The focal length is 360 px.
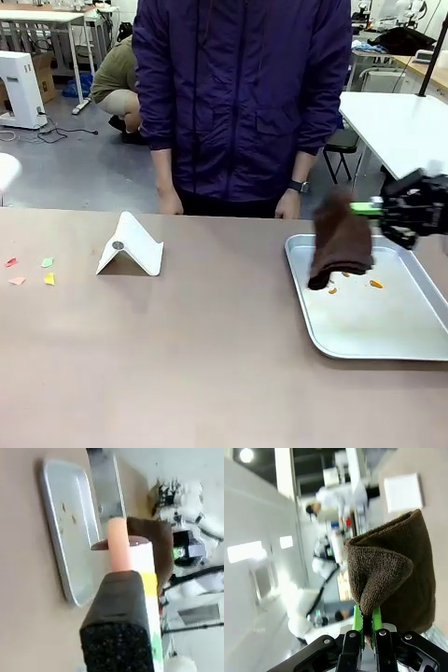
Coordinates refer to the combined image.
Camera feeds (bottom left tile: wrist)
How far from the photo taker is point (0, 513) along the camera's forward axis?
62.0cm

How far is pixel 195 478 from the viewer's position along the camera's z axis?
144.79 inches

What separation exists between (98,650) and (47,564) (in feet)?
2.279

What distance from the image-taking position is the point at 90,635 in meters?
0.092

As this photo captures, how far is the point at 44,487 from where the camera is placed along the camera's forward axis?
2.620 feet

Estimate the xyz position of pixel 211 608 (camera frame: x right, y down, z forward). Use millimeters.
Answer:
(799, 373, 2770)

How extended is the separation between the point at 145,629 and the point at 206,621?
2.805 m

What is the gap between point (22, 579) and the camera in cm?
65.9

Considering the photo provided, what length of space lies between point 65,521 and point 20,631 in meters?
0.374

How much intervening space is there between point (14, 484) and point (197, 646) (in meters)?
3.420

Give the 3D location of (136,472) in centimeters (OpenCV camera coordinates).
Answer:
(18.8, -70.3, 280.1)

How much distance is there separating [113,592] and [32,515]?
0.646m

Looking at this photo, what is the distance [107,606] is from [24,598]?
1.875ft

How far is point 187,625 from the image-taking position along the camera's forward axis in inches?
111.65

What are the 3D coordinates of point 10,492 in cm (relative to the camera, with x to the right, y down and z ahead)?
(-19.3, -13.2, 66.2)

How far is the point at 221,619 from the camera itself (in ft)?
9.251

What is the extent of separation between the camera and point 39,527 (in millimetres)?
764

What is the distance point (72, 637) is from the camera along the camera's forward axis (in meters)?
0.841
